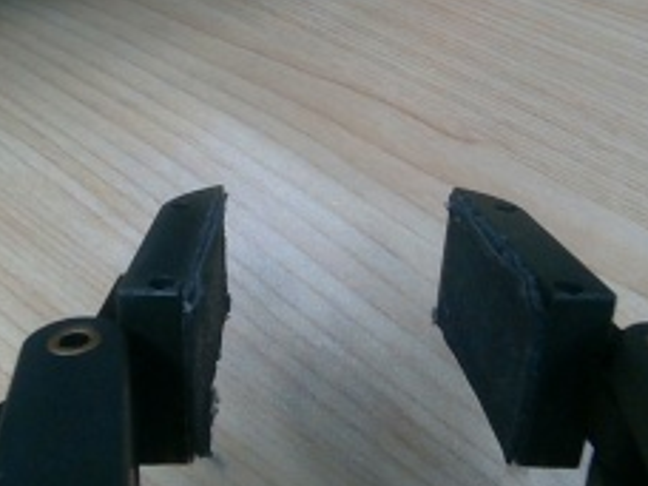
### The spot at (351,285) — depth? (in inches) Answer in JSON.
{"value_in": 5.7}

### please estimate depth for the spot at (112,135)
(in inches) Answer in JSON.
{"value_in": 6.5}

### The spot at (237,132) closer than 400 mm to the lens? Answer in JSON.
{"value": true}

